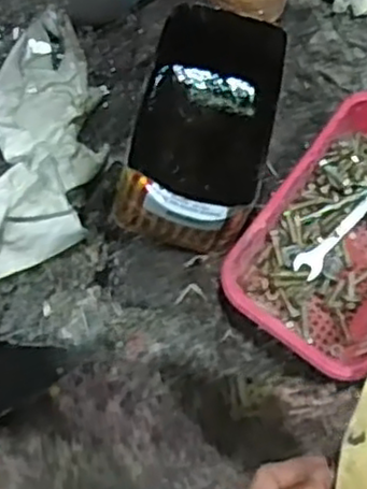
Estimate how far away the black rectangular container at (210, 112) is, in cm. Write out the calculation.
Edges: (235, 13), (172, 246)
Physical span ≈ 19.6 cm
Span in pixels = √((235 - 172)² + (246 - 13)²) = 241 px
Focal length ≈ 740 px
Distance = focal length · physical span / span in pixels = 740 · 19.6 / 241 = 60.2 cm
